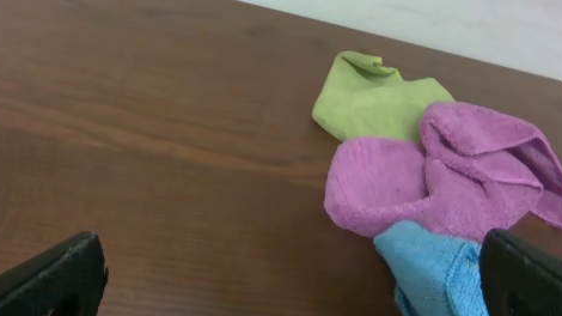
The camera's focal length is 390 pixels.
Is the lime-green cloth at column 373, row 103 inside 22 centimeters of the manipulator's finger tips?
Nope
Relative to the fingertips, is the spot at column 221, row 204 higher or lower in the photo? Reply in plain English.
The spot at column 221, row 204 is higher in the photo.
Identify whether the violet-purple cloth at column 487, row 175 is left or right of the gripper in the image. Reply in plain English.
The violet-purple cloth at column 487, row 175? right.
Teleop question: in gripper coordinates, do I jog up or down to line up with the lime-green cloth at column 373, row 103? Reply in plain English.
For pointing at the lime-green cloth at column 373, row 103, the required vertical shift in the tool frame is down.
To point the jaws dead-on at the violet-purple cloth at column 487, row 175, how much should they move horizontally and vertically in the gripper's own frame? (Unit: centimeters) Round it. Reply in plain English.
You'd move 17 centimeters to the right and 11 centimeters down.
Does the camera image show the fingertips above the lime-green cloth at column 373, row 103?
Nope.
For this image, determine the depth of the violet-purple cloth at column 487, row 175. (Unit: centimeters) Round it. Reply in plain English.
33 centimeters or so.
